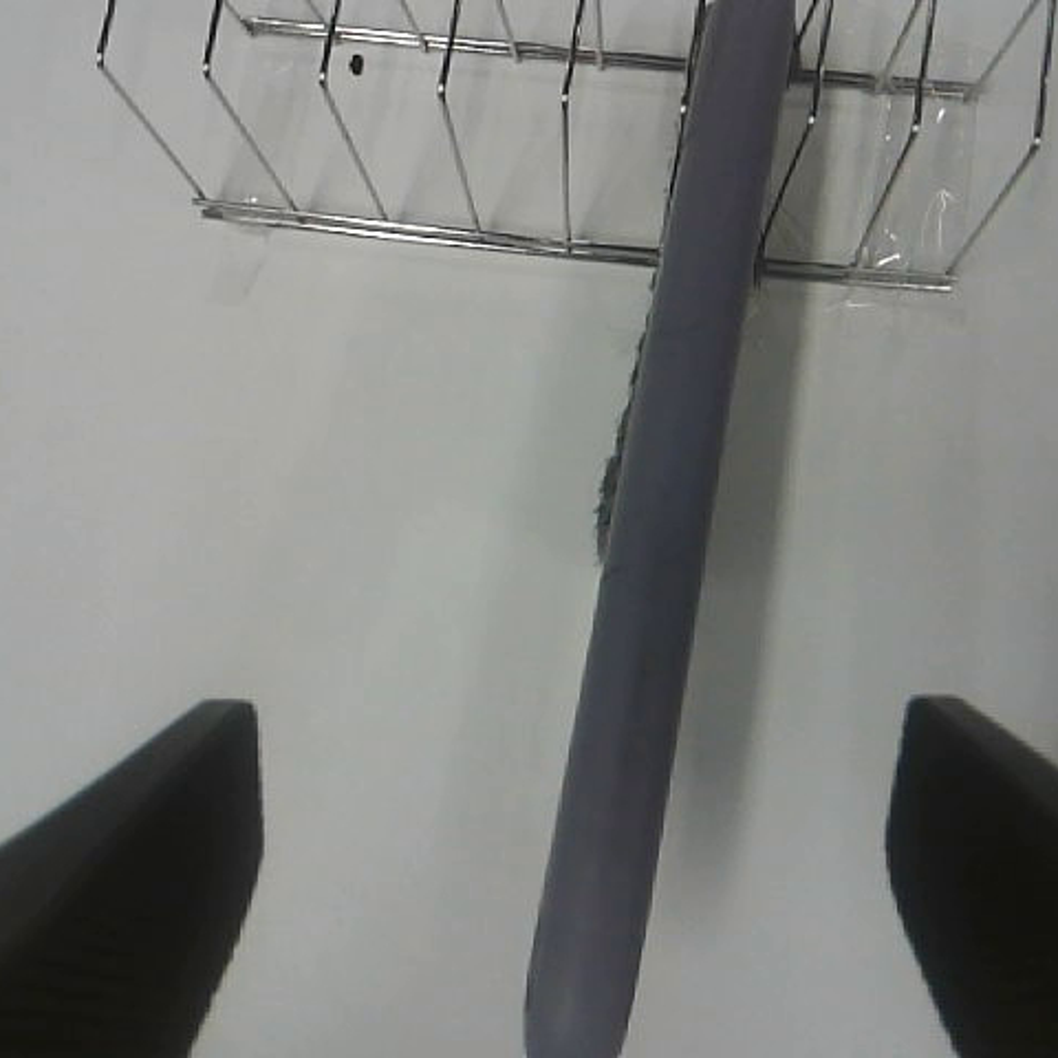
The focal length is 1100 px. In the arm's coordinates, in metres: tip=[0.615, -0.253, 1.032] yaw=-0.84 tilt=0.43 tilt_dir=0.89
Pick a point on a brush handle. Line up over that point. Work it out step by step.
Brush handle: at (587, 948)
Where the gripper would land: (605, 646)
Error right in the picture ~ -0.004 m
Error up in the picture ~ -0.073 m
Picture right, in the arm's axes = (cos(yaw), sin(yaw)) = (cos(-0.84), sin(-0.84)) = (0.667, -0.745)
Picture up, in the arm's axes = (-sin(yaw), cos(yaw)) = (0.745, 0.667)
Move = error right * picture right + error up * picture up = -0.004 * (0.667, -0.745) + (-0.073) * (0.745, 0.667) = (-0.057, -0.046) m
New position = tip + move = (0.615, -0.253) + (-0.057, -0.046) = (0.558, -0.299) m
Distance to move = sqrt((-0.057)**2 + (-0.046)**2) = 0.073 m
Lined up before the move (within 0.02 m)? 0.073 >= 0.02, so no
